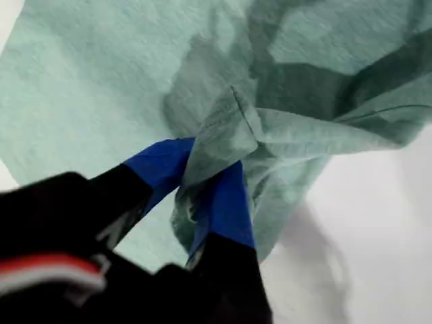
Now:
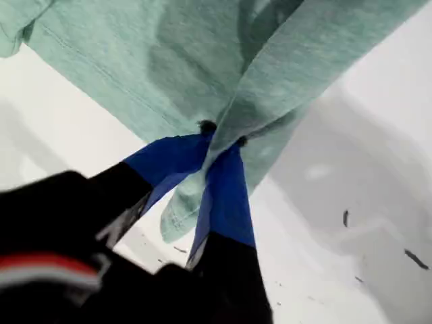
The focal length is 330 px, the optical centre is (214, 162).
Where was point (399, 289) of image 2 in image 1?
out of view
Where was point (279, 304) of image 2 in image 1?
out of view
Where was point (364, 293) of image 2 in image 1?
out of view
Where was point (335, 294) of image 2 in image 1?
out of view
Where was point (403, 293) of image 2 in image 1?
out of view
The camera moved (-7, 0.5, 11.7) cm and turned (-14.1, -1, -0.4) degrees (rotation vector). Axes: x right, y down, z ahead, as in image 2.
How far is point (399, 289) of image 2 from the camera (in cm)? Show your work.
In image 1: out of view, so can't triangulate
Depth ≈ 19.7 cm
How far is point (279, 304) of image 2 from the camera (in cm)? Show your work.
In image 1: out of view, so can't triangulate
Depth ≈ 25.4 cm
